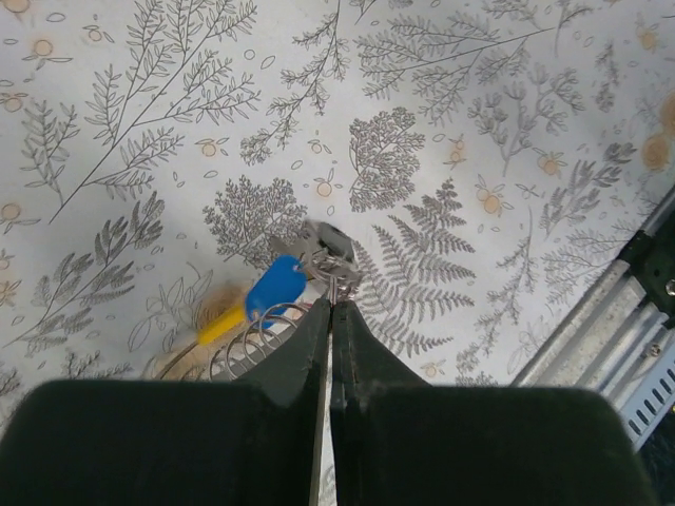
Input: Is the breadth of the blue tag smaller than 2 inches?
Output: Yes
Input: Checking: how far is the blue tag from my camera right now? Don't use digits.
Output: Eight inches
